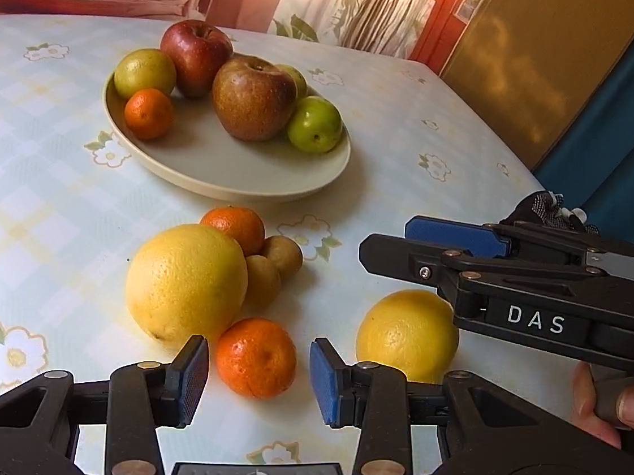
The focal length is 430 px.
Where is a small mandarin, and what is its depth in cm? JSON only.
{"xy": [149, 113], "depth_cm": 27.0}
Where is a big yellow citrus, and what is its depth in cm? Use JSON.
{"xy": [185, 288], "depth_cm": 17.4}
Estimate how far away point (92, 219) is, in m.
0.240
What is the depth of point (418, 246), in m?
0.178
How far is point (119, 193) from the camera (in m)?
0.260
